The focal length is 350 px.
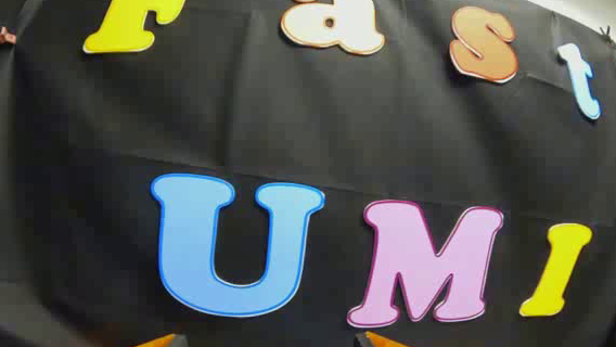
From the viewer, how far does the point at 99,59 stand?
63.1 centimetres

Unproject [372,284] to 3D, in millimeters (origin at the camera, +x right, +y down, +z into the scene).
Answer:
(133, 253, 669)

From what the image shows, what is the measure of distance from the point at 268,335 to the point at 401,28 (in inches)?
32.57

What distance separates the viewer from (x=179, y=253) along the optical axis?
62.4cm

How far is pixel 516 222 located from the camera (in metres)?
0.728

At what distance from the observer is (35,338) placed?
1.687 feet

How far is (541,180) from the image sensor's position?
0.745 meters

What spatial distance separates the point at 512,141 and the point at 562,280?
0.477 m

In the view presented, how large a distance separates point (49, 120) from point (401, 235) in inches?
31.42

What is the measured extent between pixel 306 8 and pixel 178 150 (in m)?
0.461

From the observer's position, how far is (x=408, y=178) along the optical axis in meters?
0.698

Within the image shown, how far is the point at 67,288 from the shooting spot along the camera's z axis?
590 mm

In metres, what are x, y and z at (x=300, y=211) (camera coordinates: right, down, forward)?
(-0.013, 0.082, 0.661)

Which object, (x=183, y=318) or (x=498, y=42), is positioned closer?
(x=183, y=318)

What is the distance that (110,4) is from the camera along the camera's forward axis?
0.661 meters

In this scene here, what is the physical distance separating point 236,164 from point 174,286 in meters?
0.301

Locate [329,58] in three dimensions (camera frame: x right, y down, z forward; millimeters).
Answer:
(46, -273, 697)

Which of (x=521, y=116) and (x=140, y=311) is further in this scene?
(x=521, y=116)

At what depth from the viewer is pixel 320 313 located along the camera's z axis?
662 mm

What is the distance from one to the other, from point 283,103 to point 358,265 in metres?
0.391
